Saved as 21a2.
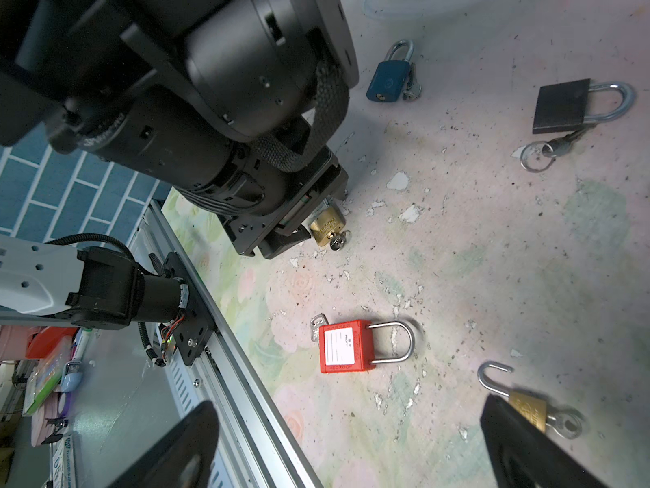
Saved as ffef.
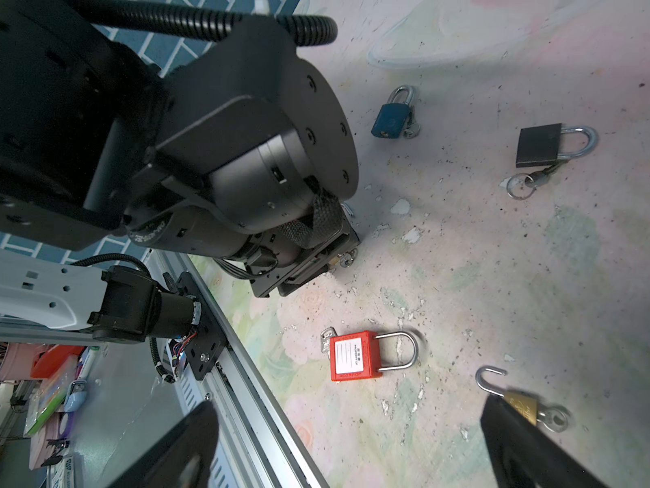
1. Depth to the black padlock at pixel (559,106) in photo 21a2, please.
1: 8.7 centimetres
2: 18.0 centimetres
2
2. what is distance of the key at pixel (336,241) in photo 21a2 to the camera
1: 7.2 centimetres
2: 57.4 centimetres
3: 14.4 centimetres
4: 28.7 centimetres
4
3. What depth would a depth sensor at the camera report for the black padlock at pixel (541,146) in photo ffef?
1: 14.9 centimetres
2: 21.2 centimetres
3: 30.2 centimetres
2
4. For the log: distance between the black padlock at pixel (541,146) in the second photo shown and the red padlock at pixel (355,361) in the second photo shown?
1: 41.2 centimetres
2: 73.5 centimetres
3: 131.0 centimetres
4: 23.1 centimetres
4
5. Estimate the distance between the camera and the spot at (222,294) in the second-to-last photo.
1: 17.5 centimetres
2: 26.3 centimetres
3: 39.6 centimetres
3
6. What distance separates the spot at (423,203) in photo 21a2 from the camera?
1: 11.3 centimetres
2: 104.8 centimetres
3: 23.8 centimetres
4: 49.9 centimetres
3
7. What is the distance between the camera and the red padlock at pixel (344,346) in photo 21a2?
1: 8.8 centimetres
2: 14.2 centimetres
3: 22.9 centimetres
3
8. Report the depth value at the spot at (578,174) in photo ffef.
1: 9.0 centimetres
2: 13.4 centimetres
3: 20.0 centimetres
3
